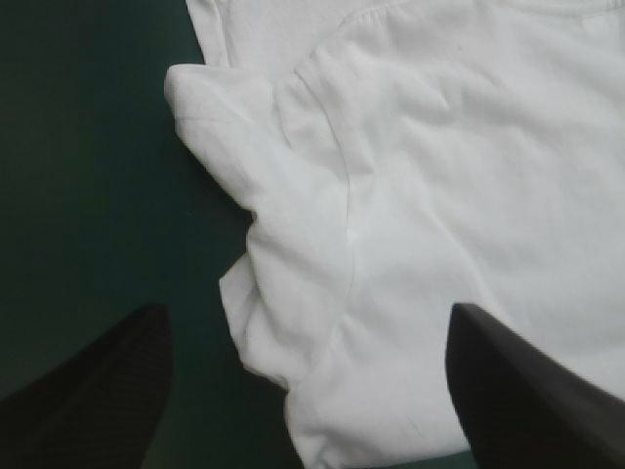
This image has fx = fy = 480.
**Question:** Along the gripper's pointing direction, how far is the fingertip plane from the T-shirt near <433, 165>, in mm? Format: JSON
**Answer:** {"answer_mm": 162}

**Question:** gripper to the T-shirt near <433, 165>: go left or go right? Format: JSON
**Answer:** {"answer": "right"}

